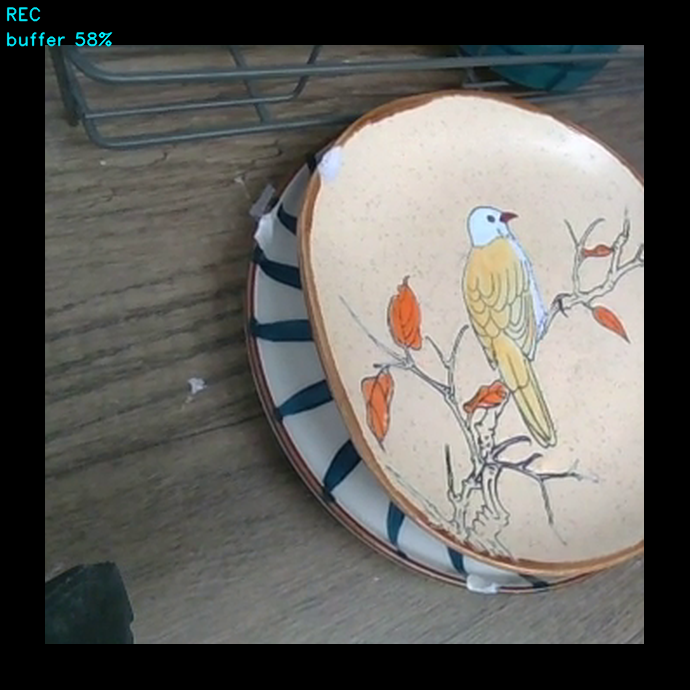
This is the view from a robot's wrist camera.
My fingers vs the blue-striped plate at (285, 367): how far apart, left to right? Left 5.2 centimeters
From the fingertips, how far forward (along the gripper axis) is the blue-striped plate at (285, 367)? Around 13.1 centimeters
